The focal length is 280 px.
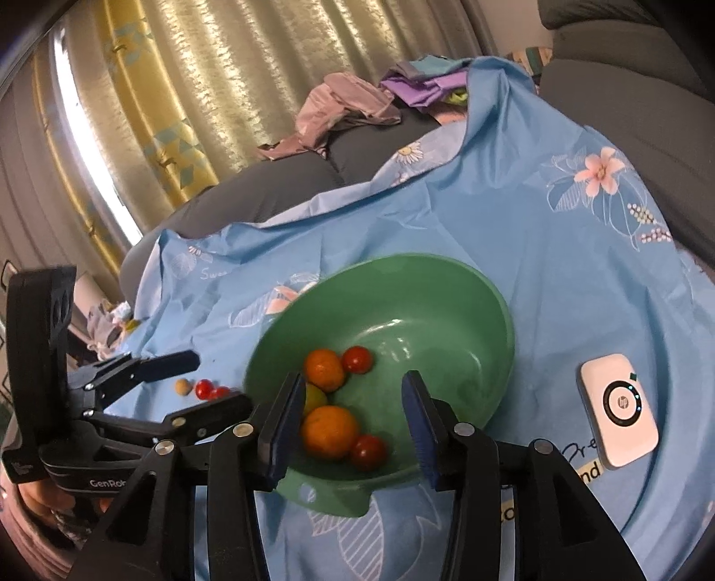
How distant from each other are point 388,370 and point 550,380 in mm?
150

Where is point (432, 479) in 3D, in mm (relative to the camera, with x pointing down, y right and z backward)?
(50, 22, -66)

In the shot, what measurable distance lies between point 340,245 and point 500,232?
10.62 inches

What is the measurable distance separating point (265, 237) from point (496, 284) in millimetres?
510

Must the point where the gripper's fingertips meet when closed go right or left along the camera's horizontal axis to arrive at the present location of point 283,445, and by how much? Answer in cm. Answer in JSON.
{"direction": "left", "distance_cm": 2.4}

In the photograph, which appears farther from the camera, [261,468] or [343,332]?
[343,332]

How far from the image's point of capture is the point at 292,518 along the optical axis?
16.4cm

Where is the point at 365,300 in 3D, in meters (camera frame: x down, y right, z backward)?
(-0.006, 0.010, -0.278)

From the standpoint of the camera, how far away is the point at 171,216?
64.7 cm

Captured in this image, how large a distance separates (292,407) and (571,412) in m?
0.21

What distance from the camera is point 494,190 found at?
46.3 cm

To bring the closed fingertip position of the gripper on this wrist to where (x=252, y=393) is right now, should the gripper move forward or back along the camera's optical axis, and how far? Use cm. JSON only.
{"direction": "forward", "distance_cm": 7.0}

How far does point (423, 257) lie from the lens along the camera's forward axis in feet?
0.78

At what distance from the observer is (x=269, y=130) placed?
868 millimetres

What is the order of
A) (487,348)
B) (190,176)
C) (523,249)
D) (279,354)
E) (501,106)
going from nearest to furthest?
(487,348) → (279,354) → (523,249) → (501,106) → (190,176)

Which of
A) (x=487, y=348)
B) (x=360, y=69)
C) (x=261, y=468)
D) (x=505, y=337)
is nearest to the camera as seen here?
(x=261, y=468)

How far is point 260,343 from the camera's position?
234mm

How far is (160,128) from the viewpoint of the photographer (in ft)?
2.32

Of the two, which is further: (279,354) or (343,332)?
(343,332)

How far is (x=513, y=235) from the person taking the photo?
350 millimetres

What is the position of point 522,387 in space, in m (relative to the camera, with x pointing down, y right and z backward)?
(0.067, 0.138, -0.191)

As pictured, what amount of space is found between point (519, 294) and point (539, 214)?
0.688ft

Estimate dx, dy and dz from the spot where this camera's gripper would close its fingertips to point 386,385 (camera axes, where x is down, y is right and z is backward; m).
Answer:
(0.034, 0.027, -0.111)

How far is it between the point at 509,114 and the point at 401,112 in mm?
257

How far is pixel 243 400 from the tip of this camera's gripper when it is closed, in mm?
66

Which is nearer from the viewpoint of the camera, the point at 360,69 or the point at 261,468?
the point at 261,468

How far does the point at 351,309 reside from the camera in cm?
28.0
